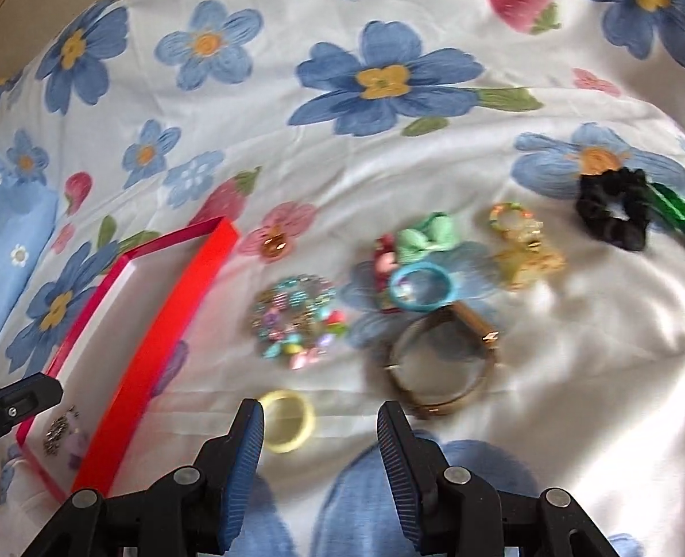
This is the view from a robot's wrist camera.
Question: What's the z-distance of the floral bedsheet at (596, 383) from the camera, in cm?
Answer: Around 13.3 cm.

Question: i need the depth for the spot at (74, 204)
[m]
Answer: Around 0.621 m.

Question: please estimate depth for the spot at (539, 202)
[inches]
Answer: Around 8.9 in.

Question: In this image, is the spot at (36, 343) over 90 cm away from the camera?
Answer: Nope.

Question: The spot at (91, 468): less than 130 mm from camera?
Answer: Nope.

